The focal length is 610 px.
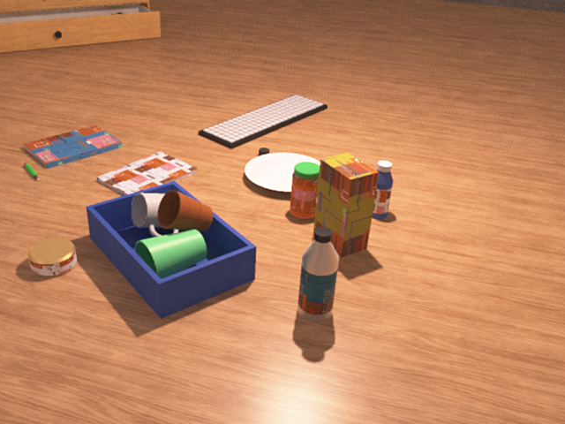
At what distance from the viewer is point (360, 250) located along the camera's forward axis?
1.24m

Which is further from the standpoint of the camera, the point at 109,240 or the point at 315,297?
the point at 109,240

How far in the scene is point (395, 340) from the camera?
1.02m

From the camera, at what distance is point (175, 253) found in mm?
1079

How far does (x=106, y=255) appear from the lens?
1.17 m

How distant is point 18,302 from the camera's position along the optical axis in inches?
41.10

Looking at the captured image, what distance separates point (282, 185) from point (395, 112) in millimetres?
636

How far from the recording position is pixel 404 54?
2.49 m

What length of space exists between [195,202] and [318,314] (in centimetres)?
31.2

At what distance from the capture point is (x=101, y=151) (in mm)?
1561

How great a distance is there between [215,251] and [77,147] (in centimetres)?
57.8

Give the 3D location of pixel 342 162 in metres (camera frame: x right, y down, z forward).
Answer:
(0.116, -0.097, 1.189)

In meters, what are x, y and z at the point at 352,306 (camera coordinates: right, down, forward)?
(0.126, 0.169, 1.092)

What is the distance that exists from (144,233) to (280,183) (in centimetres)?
37.5

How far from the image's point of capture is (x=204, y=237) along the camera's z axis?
4.065ft

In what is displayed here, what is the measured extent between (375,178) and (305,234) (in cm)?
20.9

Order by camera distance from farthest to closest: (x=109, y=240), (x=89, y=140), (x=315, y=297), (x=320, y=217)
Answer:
(x=89, y=140) > (x=320, y=217) > (x=109, y=240) > (x=315, y=297)

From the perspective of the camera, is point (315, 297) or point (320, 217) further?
point (320, 217)

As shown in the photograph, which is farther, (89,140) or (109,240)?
(89,140)

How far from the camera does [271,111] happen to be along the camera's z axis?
72.12 inches

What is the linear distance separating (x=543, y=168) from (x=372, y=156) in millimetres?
448

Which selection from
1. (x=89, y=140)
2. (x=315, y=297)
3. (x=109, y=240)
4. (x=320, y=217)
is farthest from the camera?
(x=89, y=140)

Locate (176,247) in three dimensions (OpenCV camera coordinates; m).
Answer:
(-0.191, 0.064, 1.084)
